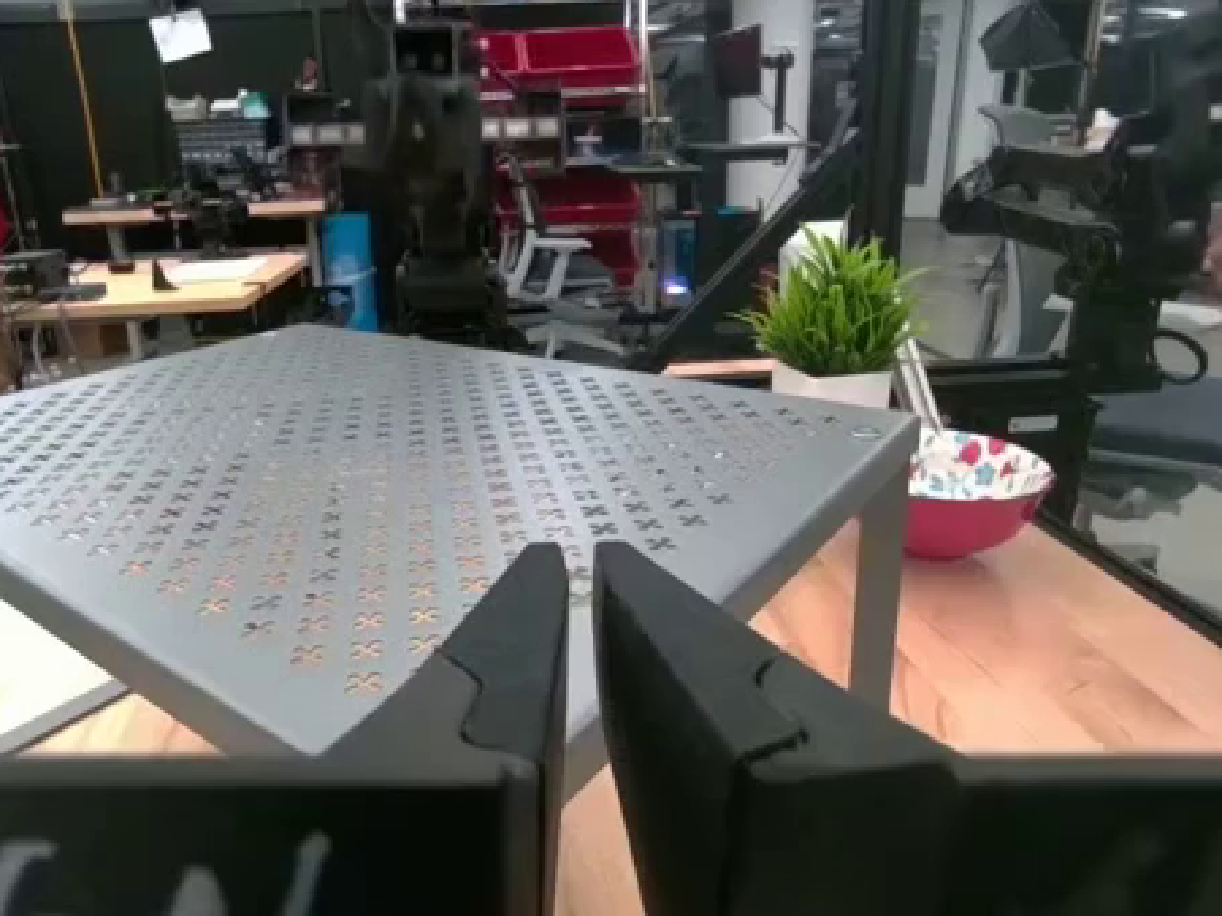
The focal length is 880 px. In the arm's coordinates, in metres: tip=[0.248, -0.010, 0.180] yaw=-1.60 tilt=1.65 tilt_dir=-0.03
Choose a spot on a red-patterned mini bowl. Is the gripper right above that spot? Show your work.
Red-patterned mini bowl: at (993, 500)
Where the gripper would land: (586, 856)
Gap right in the picture ≈ 0.243 m
Gap up in the picture ≈ 0.334 m
Picture right, in the arm's axes = (cos(yaw), sin(yaw)) = (cos(-1.60), sin(-1.60)) = (-0.029, -1.000)
Picture up, in the arm's axes = (-sin(yaw), cos(yaw)) = (1.000, -0.029)
Move = gap right * picture right + gap up * picture up = 0.243 * (-0.029, -1.000) + 0.334 * (1.000, -0.029) = (0.327, -0.253) m
New position = tip + move = (0.248, -0.010) + (0.327, -0.253) = (0.575, -0.263) m
Distance to move = sqrt(0.327^2 + (-0.253)^2) = 0.413 m
Lined up (within 0.02 m)? 0.413 >= 0.02, so no
